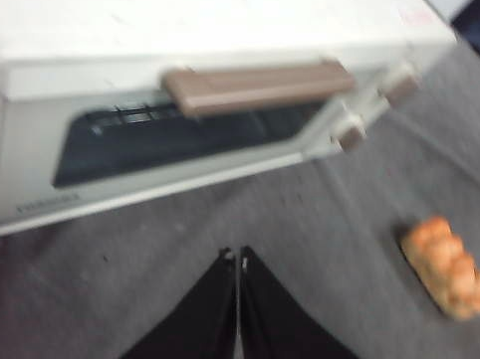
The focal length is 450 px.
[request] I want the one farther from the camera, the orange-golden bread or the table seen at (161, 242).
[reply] the orange-golden bread
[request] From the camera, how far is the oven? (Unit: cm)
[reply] 22.8cm
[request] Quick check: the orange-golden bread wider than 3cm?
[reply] yes
